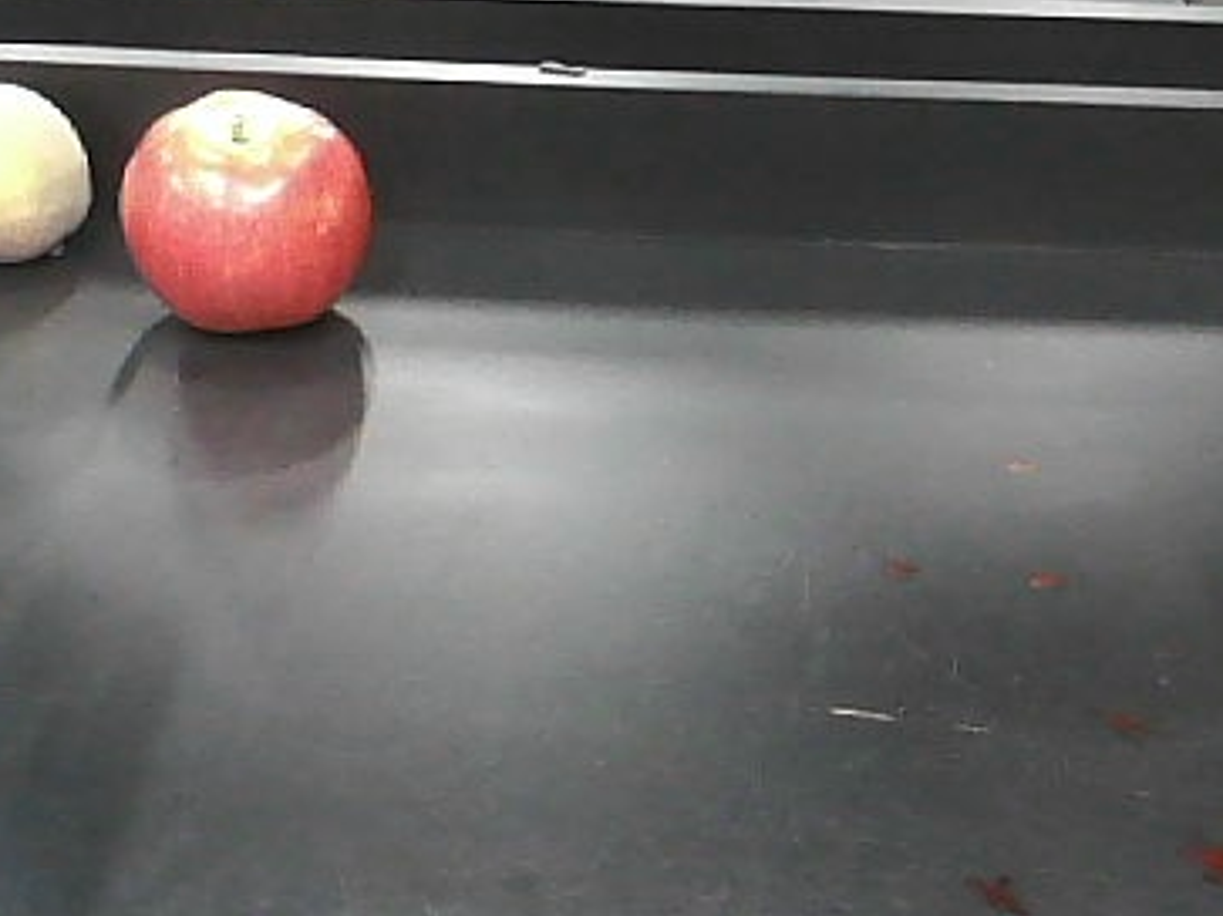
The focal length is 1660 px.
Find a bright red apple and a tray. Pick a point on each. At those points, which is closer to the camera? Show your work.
Bright red apple: pixel (247, 193), depth ~ 65.3 cm
Tray: pixel (756, 547), depth ~ 58.8 cm
Compare the depths: 58.8 < 65.3
Closer to the camera: tray
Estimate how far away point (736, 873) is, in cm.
45.4
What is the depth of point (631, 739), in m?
0.50
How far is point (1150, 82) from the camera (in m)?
0.86
